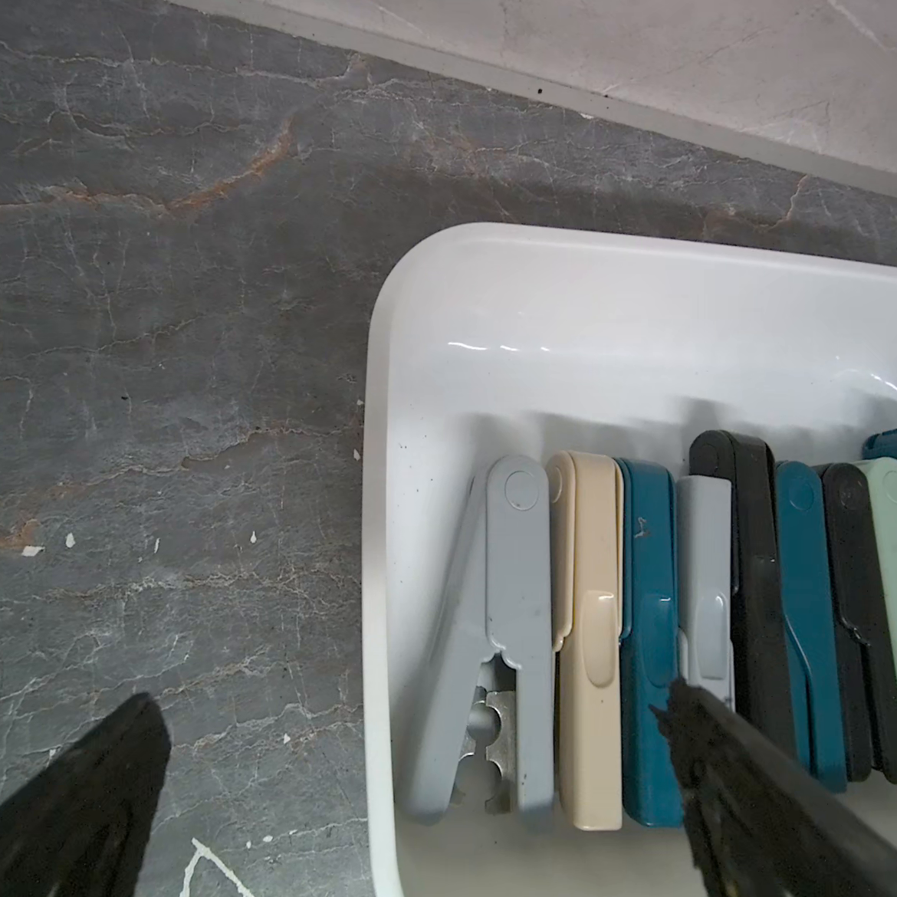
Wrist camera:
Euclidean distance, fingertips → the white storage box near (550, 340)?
210 mm.

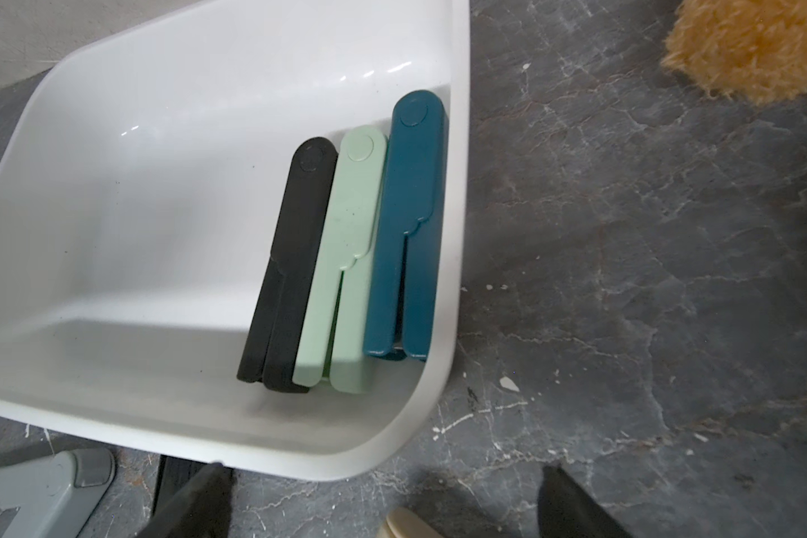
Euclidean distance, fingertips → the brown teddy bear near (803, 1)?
191 mm.

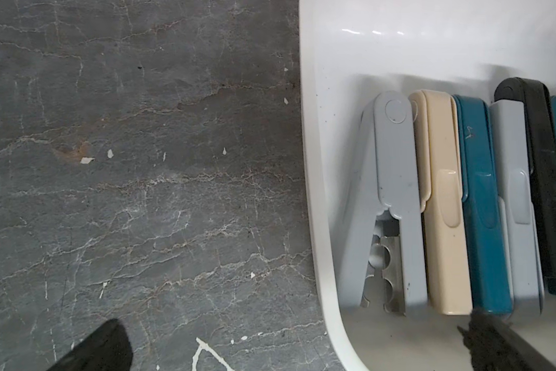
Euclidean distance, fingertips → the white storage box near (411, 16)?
252 mm.

